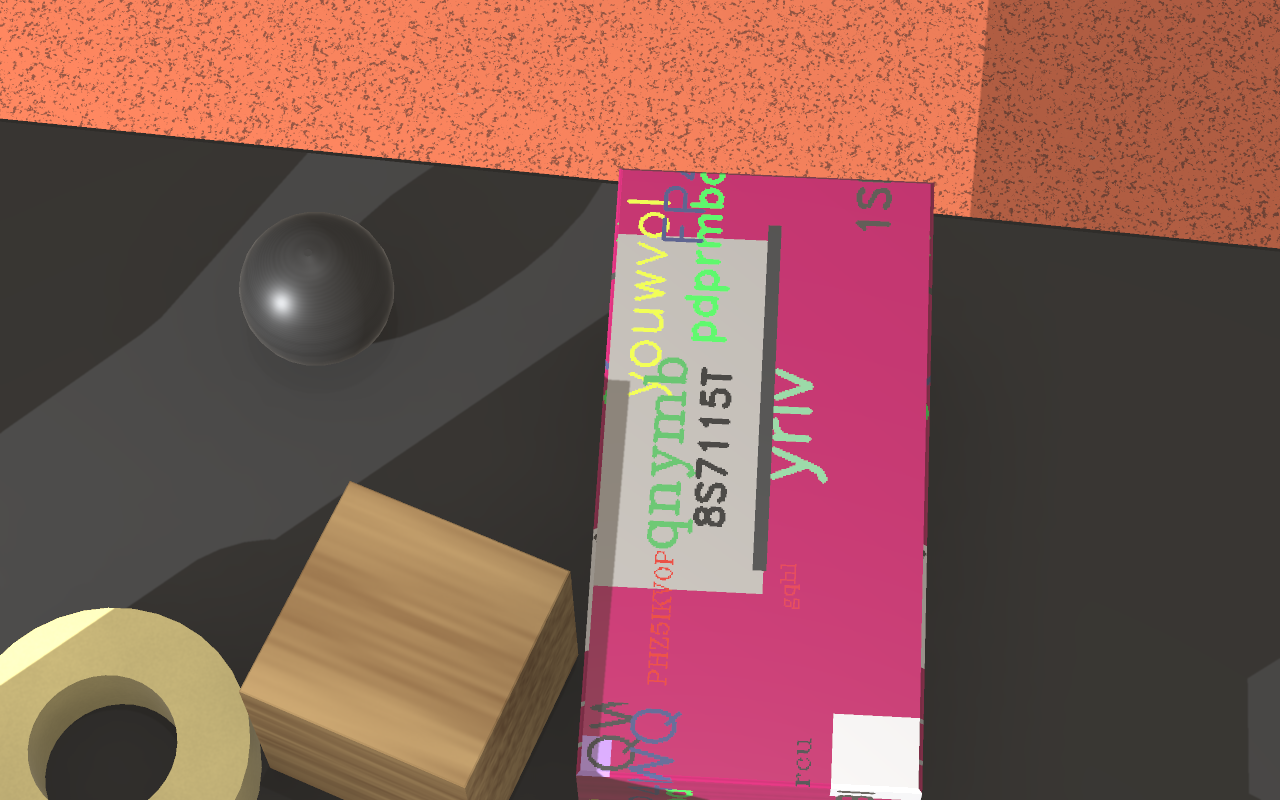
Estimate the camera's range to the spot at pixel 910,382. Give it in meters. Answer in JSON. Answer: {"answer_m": 0.600}
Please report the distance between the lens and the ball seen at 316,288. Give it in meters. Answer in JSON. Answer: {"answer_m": 0.658}
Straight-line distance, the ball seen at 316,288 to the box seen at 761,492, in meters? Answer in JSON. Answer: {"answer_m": 0.126}
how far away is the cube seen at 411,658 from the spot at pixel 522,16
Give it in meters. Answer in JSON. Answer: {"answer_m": 1.118}
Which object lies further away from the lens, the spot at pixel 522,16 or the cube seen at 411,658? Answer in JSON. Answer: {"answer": "spot at pixel 522,16"}
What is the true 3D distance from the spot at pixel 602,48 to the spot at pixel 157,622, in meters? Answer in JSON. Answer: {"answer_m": 1.069}
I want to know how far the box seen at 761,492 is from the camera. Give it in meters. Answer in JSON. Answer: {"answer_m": 0.591}
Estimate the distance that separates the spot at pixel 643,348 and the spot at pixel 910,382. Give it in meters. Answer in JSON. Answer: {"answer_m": 0.055}
